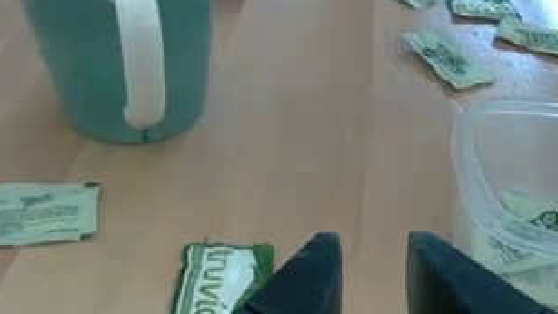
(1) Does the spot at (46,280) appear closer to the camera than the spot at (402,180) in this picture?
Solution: yes
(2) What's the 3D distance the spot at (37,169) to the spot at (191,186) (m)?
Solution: 0.073
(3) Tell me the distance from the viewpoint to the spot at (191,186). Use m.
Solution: 0.281
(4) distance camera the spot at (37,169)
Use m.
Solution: 0.282
